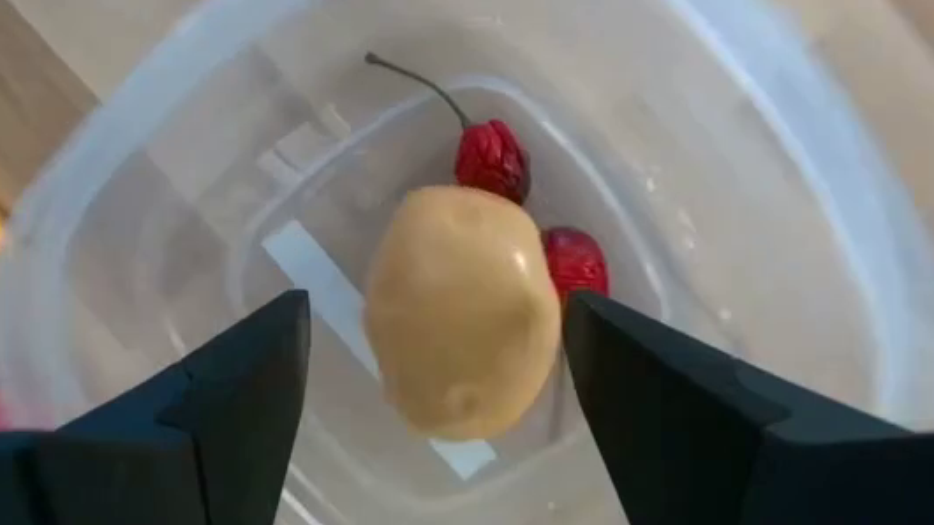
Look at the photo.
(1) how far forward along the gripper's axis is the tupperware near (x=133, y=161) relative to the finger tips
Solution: 6.0cm.
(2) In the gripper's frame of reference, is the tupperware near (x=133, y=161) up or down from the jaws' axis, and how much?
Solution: 1.4cm up.
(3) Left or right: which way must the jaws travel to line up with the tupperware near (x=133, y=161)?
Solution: Left.
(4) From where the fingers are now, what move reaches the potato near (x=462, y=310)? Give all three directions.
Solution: 0.4cm right, then 0.3cm up, then 0.4cm back.
